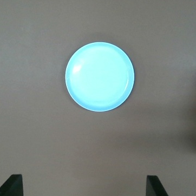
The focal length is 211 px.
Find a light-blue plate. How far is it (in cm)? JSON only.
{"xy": [99, 77], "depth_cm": 57.8}
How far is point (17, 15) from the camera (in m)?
0.560
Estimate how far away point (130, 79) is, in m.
0.571
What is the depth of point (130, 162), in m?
0.610
